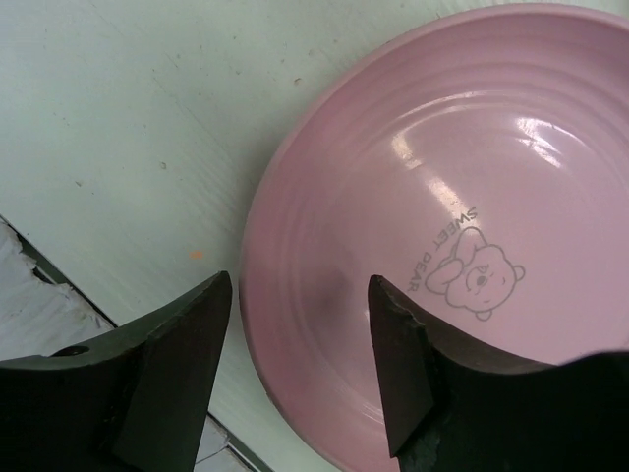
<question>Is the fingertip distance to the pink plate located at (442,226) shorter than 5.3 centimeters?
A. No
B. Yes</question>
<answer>A. No</answer>
